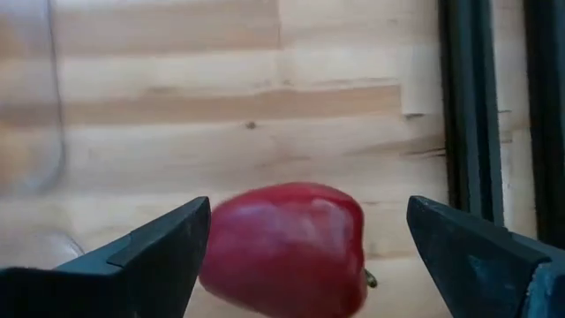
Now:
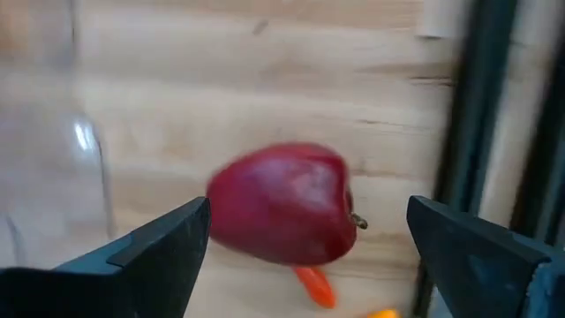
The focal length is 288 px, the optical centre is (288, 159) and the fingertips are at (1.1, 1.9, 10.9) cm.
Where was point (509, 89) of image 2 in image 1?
[501, 152]
